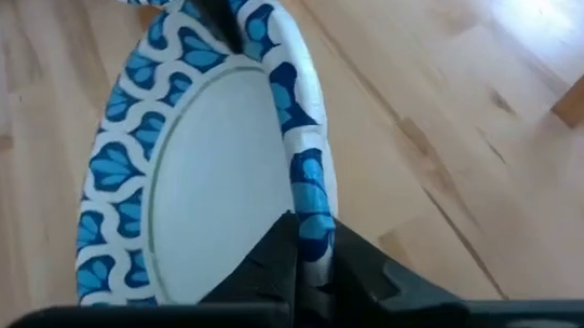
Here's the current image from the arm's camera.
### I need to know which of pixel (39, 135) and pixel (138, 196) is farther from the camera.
pixel (39, 135)

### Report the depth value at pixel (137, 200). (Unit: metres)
about 0.186 meters

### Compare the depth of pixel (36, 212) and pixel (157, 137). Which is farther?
pixel (36, 212)

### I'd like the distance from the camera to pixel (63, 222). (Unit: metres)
about 0.249 meters

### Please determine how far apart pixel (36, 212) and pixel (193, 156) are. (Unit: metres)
about 0.173 meters

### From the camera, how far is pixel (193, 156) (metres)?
about 0.170 meters

